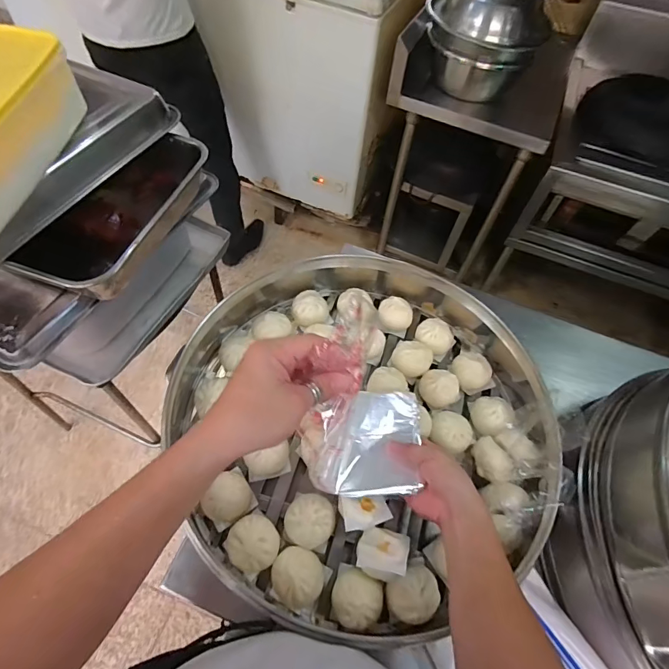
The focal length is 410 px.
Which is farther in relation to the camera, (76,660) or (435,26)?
(435,26)

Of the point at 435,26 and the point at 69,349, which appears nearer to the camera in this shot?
the point at 69,349

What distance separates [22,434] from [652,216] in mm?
2326

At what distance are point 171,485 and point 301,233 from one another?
2.033m

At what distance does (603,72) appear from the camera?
1.713 m

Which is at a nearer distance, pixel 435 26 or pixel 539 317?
pixel 539 317

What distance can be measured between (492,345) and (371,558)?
44.4 centimetres

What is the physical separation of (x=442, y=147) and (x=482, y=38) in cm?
34.1

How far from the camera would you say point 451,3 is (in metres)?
1.222

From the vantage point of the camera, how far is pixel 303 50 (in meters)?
1.443

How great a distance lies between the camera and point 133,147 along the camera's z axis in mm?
661

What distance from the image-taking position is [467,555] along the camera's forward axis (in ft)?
1.457

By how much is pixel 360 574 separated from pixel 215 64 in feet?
6.015

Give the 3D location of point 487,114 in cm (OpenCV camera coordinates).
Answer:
(51.7, -74.4, 138.6)

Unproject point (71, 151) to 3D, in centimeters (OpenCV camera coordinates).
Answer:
(-37.9, -26.4, 59.0)

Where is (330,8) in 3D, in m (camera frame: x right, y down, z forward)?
(-0.014, -1.047, 1.314)

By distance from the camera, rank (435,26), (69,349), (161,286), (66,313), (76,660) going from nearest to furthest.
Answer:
1. (76,660)
2. (66,313)
3. (69,349)
4. (161,286)
5. (435,26)

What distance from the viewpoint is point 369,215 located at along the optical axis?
1.968 m

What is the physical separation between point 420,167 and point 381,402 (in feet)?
4.107

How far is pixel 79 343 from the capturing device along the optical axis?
74.5 centimetres

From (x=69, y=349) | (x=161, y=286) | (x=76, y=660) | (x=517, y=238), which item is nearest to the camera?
(x=76, y=660)

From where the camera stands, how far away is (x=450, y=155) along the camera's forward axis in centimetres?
151.1

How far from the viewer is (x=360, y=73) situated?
1434 millimetres
